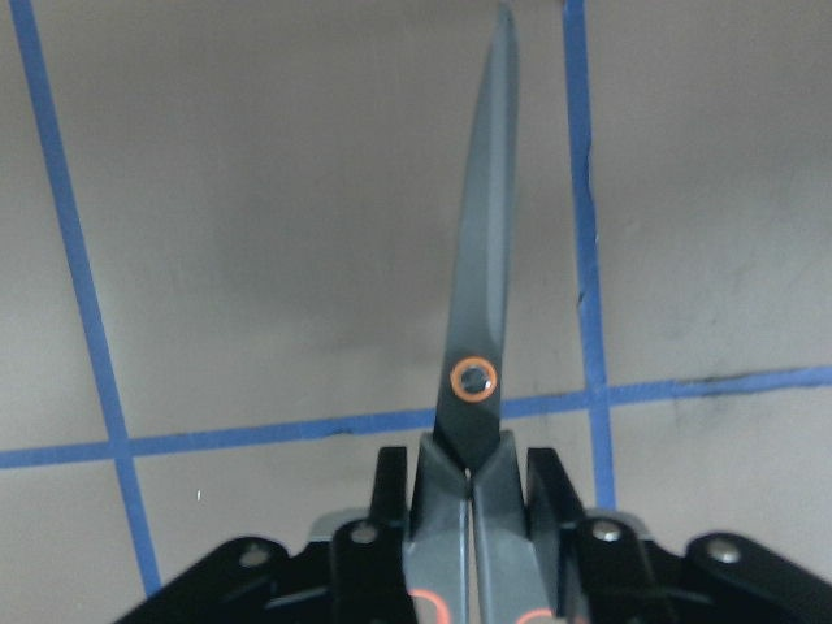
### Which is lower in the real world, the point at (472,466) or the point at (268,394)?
It's the point at (268,394).

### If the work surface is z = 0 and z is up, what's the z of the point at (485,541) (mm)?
Its height is 159 millimeters.

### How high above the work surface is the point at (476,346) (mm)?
Its height is 141 millimeters.

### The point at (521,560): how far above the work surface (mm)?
It's 161 millimeters up.

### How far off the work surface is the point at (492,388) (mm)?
It's 144 millimeters up.

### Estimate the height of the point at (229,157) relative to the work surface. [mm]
Its height is 0 millimeters.

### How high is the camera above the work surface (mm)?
The camera is at 294 millimeters.

